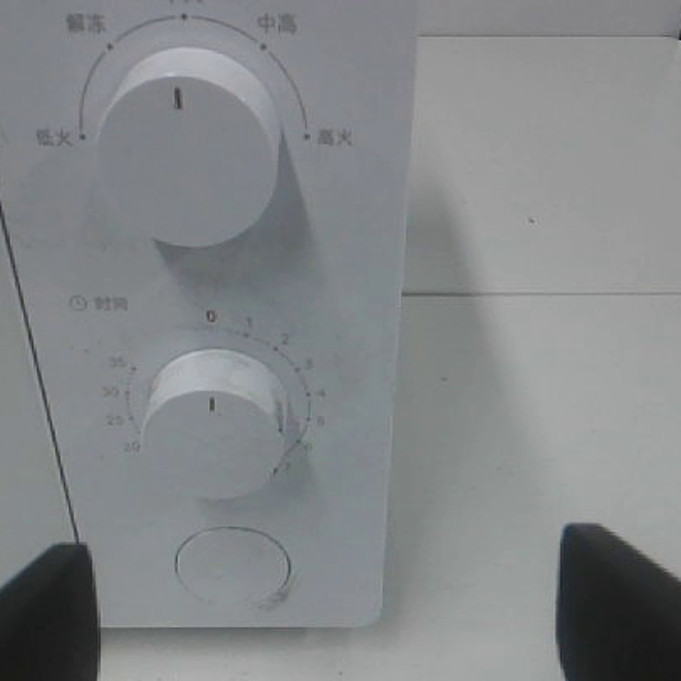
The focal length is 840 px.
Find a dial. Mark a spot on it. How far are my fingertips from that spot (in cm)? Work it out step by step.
Where the fingertips would meet: at (351, 653), depth: about 11.6 cm
Dial: at (190, 129), depth: about 16.7 cm
Forward = object depth - fingertip depth = 16.7 - 11.6 = 5.1 cm
Right of the fingertips: about -3.0 cm
Down from the fingertips: about -8.7 cm
Straight-line distance = sqrt(forward^2 + right^2 + down^2) = sqrt(5.1^2 + (-3.0)^2 + (-8.7)^2) = 10.5 cm
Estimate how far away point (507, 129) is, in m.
0.725
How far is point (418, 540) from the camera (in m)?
0.332
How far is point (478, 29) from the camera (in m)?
0.951
